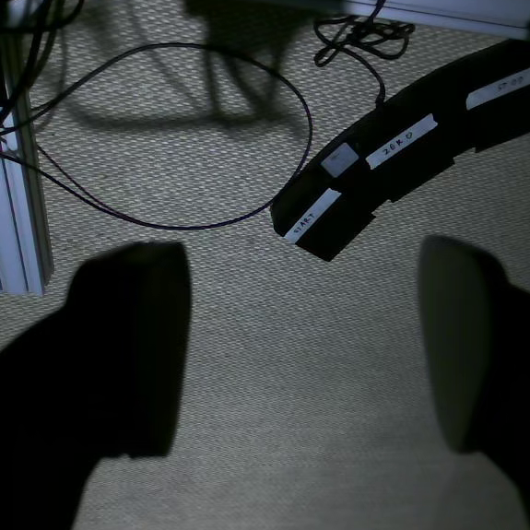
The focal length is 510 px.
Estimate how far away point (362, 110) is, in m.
0.73
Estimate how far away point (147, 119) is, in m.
0.69
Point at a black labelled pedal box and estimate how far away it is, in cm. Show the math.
Position in the image: (416, 146)
Edges: (386, 99), (435, 176)
Size in the image = √((435 - 386)² + (176 - 99)²) = 91 px
Actual size ≈ 12.7 cm
Distance = focal length · actual size / size in the image = 510 · 12.7 / 91 = 71.2 cm
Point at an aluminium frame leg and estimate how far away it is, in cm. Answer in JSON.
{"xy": [5, 201], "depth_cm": 64.3}
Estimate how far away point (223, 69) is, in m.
0.67
